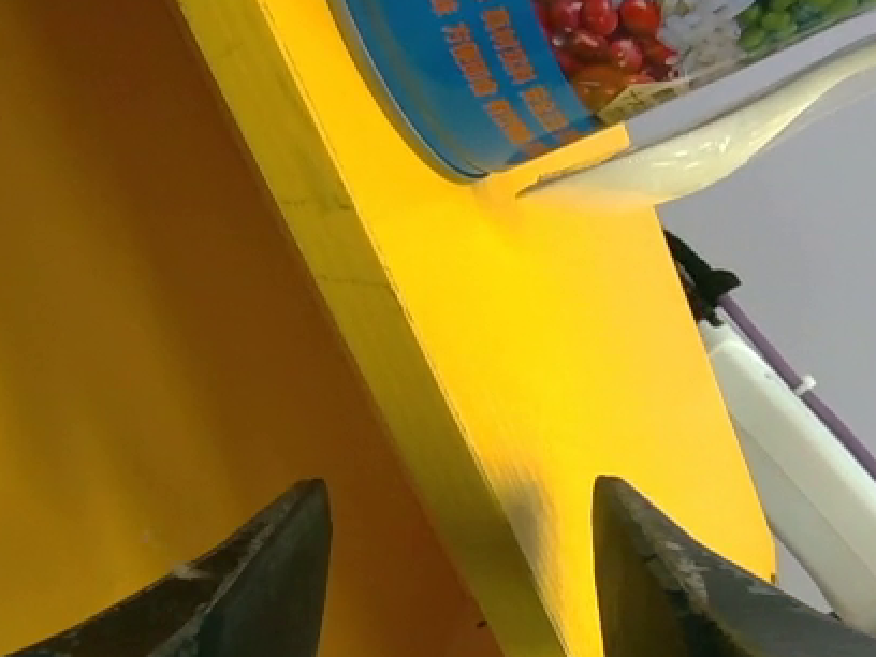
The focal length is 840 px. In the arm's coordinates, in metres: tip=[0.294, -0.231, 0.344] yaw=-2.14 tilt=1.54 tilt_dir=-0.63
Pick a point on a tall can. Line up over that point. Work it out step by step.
Tall can: pixel (522, 11)
Spot straight below the gripper: (456, 495)
Offset right in the picture ~ -0.050 m (measured in the arm's xy plane; from this camera angle, the point appears right of the landing spot)
Offset up in the picture ~ 0.045 m
Picture right, in the arm's axes = (cos(yaw), sin(yaw)) = (cos(-2.14), sin(-2.14)) = (-0.539, -0.842)
Picture up, in the arm's axes = (-sin(yaw), cos(yaw)) = (0.842, -0.539)
Move = offset right * picture right + offset up * picture up = -0.050 * (-0.539, -0.842) + 0.045 * (0.842, -0.539) = (0.065, 0.018) m
Goal = tip + move = (0.294, -0.231) + (0.065, 0.018) = (0.359, -0.213) m
Length of the move = sqrt(0.065**2 + 0.018**2) = 0.067 m
Lined up before the move (within 0.02 m)? 0.067 >= 0.02, so no
